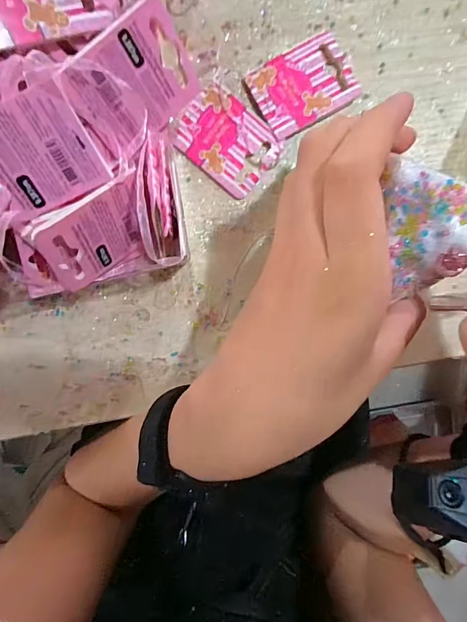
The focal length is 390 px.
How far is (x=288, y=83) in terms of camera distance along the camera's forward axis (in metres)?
0.23

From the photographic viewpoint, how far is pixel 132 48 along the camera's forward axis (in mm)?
172

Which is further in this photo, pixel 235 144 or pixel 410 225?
pixel 235 144

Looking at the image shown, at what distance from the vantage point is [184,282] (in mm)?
248

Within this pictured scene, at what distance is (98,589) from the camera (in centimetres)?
25.5

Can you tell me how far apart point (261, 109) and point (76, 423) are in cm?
22.6

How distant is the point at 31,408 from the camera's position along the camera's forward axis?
0.25m

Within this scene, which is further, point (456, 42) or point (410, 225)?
point (456, 42)

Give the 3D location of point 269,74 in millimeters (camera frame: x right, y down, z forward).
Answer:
(21, -141, 235)

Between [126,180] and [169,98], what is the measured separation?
0.05 metres

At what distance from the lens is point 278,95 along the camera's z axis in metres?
0.23

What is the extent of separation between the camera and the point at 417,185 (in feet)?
0.49

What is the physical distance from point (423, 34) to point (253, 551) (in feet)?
1.29

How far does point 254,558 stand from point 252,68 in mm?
361

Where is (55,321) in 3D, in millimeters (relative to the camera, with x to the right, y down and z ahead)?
(-112, 6, 247)

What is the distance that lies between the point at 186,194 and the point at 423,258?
14.3 centimetres

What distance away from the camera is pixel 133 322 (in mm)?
249

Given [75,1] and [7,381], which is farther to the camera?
[7,381]

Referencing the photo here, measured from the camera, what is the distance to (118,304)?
0.810 feet

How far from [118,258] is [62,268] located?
32mm

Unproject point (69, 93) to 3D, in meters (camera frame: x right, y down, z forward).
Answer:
(-0.069, -0.091, 0.165)
